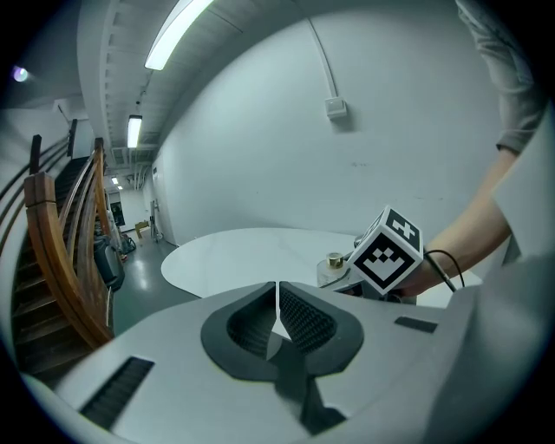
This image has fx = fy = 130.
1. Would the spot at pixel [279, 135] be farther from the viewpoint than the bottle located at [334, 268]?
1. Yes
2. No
1. Yes
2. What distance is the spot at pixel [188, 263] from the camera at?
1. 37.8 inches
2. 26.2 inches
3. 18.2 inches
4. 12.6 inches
3. 18.2 inches
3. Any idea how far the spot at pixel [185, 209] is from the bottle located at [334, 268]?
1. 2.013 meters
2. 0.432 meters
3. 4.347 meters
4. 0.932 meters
1. 2.013 meters
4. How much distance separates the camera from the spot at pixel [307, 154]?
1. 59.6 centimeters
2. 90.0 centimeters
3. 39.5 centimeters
1. 59.6 centimeters
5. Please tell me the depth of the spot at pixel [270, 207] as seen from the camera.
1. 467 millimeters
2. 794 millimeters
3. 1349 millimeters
2. 794 millimeters
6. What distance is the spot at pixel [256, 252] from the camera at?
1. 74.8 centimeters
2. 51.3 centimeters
2. 51.3 centimeters
